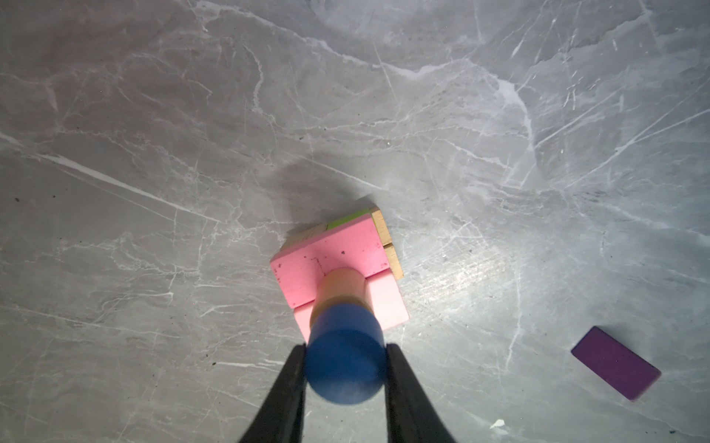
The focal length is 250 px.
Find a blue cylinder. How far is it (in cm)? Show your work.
Location: (346, 360)
Endpoints: (306, 353), (385, 353)
Span in pixels = 385 - 306 = 79 px
Physical span ≈ 2.7 cm
Distance from the camera = focal length · physical span / span in pixels = 250 · 2.7 / 79 = 8.5 cm
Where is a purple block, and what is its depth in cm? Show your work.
Location: (605, 356)
Endpoints: (603, 379), (627, 348)
Span in pixels = √((627 - 603)² + (379 - 348)²) = 39 px
Physical span ≈ 2.9 cm
Distance from the camera = focal length · physical span / span in pixels = 250 · 2.9 / 39 = 18.6 cm
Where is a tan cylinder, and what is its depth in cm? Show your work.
Location: (341, 288)
Endpoints: (315, 300), (365, 288)
Span in pixels = √((365 - 315)² + (300 - 288)²) = 51 px
Physical span ≈ 2.4 cm
Distance from the camera = focal length · physical span / span in pixels = 250 · 2.4 / 51 = 11.8 cm
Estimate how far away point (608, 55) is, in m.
0.17
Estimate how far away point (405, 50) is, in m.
0.17
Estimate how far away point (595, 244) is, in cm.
19.6
